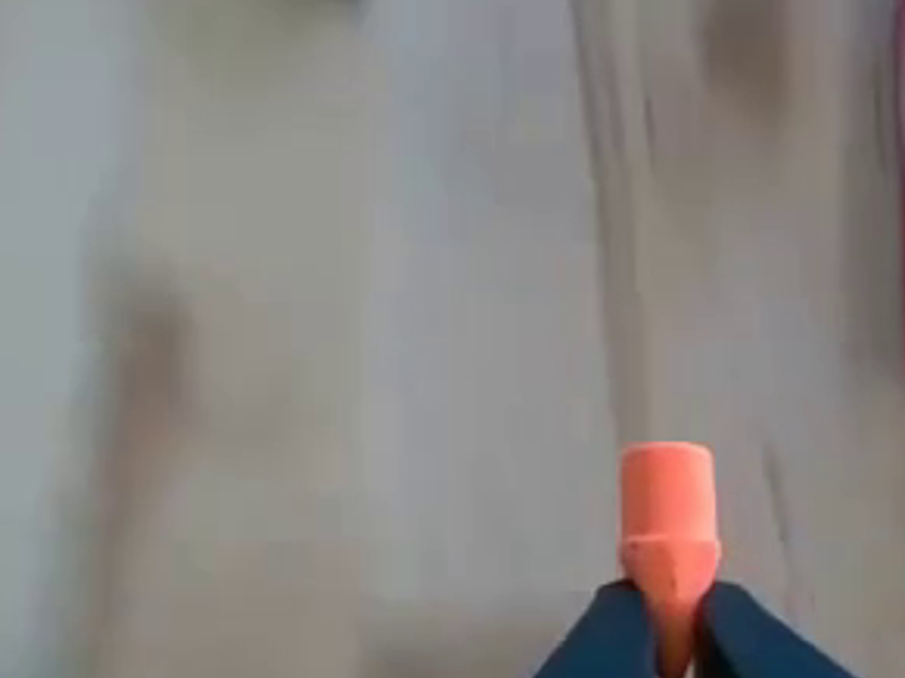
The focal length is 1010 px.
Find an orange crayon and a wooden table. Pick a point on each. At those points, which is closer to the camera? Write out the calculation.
Orange crayon: at (663, 530), depth ≈ 10.6 cm
Wooden table: at (194, 362), depth ≈ 16.1 cm
Compare the depths: 10.6 < 16.1
Answer: orange crayon
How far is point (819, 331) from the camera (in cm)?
15.2
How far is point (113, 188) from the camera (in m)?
0.176
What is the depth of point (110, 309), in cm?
16.7
